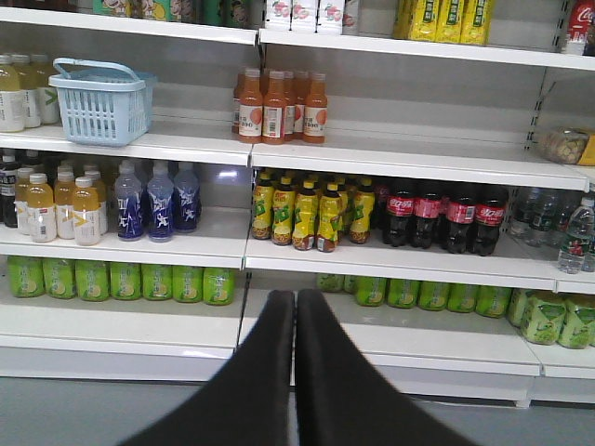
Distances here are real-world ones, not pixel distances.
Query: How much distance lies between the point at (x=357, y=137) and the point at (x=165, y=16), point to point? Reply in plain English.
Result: It's about 0.67 meters.
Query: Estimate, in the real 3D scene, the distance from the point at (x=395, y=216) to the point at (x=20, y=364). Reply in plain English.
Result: The distance is about 1.19 meters.
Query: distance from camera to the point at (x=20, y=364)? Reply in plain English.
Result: About 1.35 meters.
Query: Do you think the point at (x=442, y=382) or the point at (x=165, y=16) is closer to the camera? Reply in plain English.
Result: That would be the point at (x=165, y=16).
